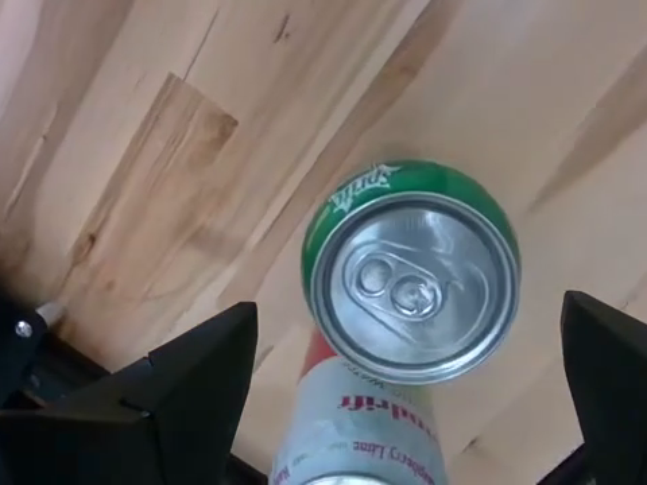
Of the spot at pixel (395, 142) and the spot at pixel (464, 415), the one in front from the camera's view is the spot at pixel (395, 142).
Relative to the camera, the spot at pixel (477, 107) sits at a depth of 8.6 inches.
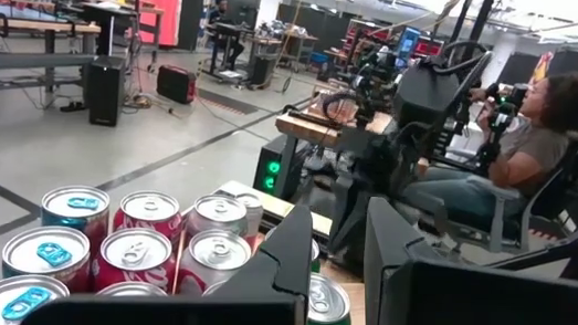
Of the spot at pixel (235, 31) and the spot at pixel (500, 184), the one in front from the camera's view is the spot at pixel (500, 184).
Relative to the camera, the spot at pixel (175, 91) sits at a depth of 180.3 inches.
